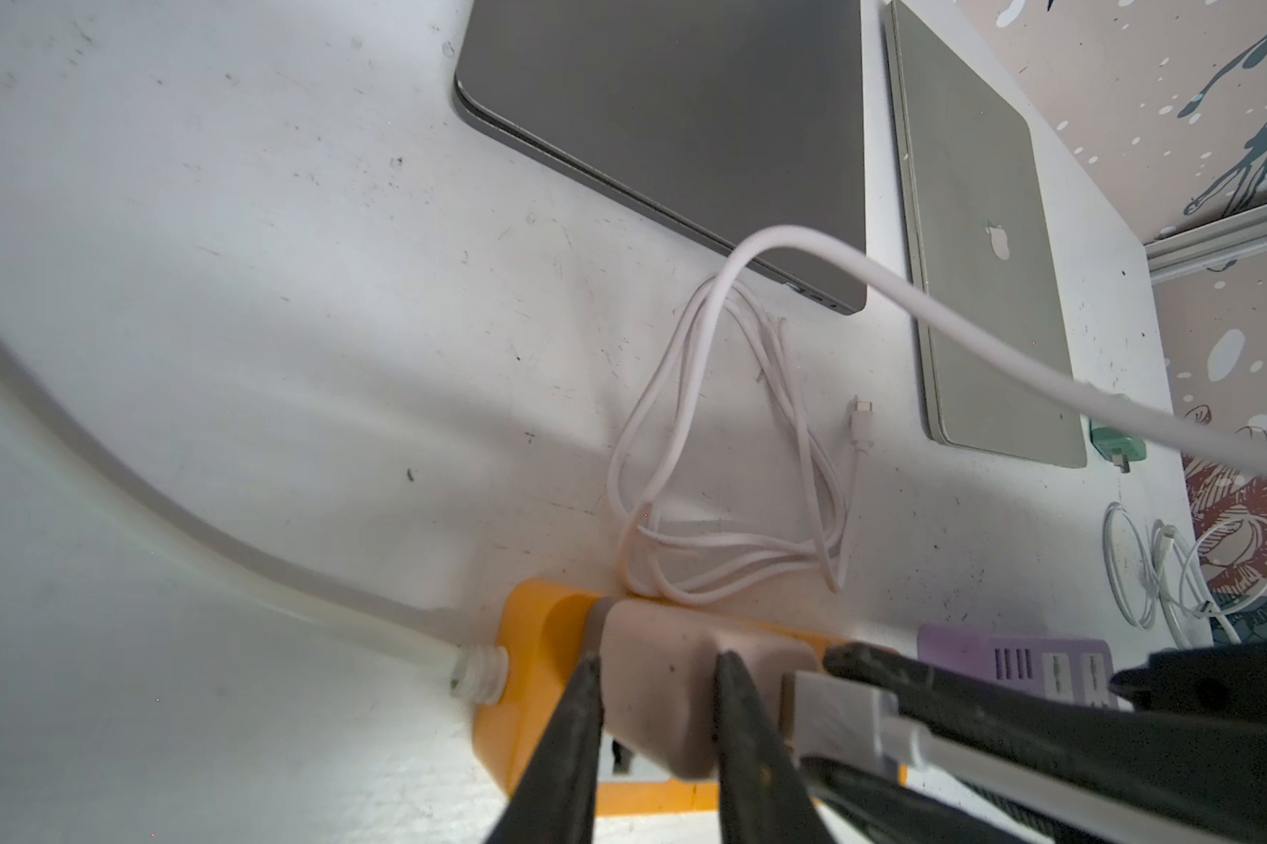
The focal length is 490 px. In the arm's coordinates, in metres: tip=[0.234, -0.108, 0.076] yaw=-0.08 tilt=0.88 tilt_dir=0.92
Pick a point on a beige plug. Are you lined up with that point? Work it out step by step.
Beige plug: at (659, 699)
Where the gripper would land if lowered straight down: (634, 668)
Offset right in the image ≈ 0.003 m
Offset up in the image ≈ -0.005 m
Image right, in the arm's axes = (cos(yaw), sin(yaw)) = (cos(-0.08), sin(-0.08)) = (0.997, -0.080)
Image up, in the arm's axes = (-sin(yaw), cos(yaw)) = (0.080, 0.997)
Move = offset right × image right + offset up × image up = 0.003 × (0.997, -0.080) + (-0.005) × (0.080, 0.997) = (0.003, -0.005) m
Goal = tip + move = (0.234, -0.108) + (0.003, -0.005) = (0.237, -0.113) m
Length of the move = √(0.003² + (-0.005)²) = 0.006 m
Lined up (within 0.02 m)? 0.006 < 0.02, so yes
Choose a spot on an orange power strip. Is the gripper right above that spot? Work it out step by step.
Orange power strip: at (540, 630)
Where the gripper would land if lowered straight down: (634, 668)
Offset right in the image ≈ -0.006 m
Offset up in the image ≈ 0.002 m
Image right, in the arm's axes = (cos(yaw), sin(yaw)) = (cos(-0.08), sin(-0.08)) = (0.997, -0.080)
Image up, in the arm's axes = (-sin(yaw), cos(yaw)) = (0.080, 0.997)
Move = offset right × image right + offset up × image up = -0.006 × (0.997, -0.080) + 0.002 × (0.080, 0.997) = (-0.006, 0.002) m
Goal = tip + move = (0.234, -0.108) + (-0.006, 0.002) = (0.228, -0.106) m
Length of the move = √((-0.006)² + 0.002²) = 0.006 m
Lined up (within 0.02 m)? 0.006 < 0.02, so yes
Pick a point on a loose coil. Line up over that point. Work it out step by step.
Loose coil: at (720, 504)
Where the gripper would land if lowered straight down: (634, 668)
Offset right in the image ≈ 0.076 m
Offset up in the image ≈ 0.034 m
Image right, in the arm's axes = (cos(yaw), sin(yaw)) = (cos(-0.08), sin(-0.08)) = (0.997, -0.080)
Image up, in the arm's axes = (-sin(yaw), cos(yaw)) = (0.080, 0.997)
Move = offset right × image right + offset up × image up = 0.076 × (0.997, -0.080) + 0.034 × (0.080, 0.997) = (0.078, 0.028) m
Goal = tip + move = (0.234, -0.108) + (0.078, 0.028) = (0.312, -0.080) m
Length of the move = √(0.078² + 0.028²) = 0.083 m
Lined up already (within 0.02 m)? 0.083 ≥ 0.02, so no
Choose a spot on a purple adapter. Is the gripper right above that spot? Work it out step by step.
Purple adapter: at (1012, 653)
Where the gripper would land if lowered straight down: (634, 668)
Offset right in the image ≈ 0.233 m
Offset up in the image ≈ -0.031 m (as if seen from straight overhead; perspective puts the point's pixel above the landing spot)
Image right, in the arm's axes = (cos(yaw), sin(yaw)) = (cos(-0.08), sin(-0.08)) = (0.997, -0.080)
Image up, in the arm's axes = (-sin(yaw), cos(yaw)) = (0.080, 0.997)
Move = offset right × image right + offset up × image up = 0.233 × (0.997, -0.080) + (-0.031) × (0.080, 0.997) = (0.230, -0.050) m
Goal = tip + move = (0.234, -0.108) + (0.230, -0.050) = (0.464, -0.158) m
Length of the move = √(0.230² + (-0.050)²) = 0.235 m
Lined up (within 0.02 m)? 0.235 ≥ 0.02, so no
